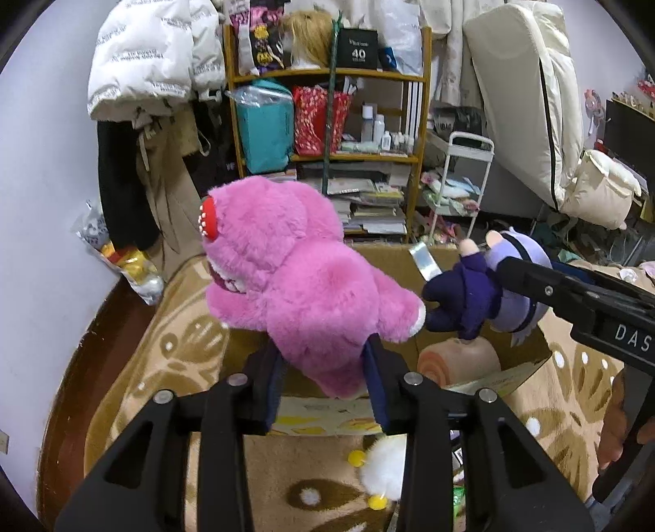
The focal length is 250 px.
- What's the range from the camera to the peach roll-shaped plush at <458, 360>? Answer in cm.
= 17.0
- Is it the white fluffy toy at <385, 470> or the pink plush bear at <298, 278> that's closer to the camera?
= pink plush bear
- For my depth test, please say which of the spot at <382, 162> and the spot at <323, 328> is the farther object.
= spot at <382, 162>
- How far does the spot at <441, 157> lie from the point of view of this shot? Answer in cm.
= 91.5
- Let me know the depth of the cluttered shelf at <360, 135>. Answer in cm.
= 88.9
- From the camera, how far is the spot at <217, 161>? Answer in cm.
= 89.0
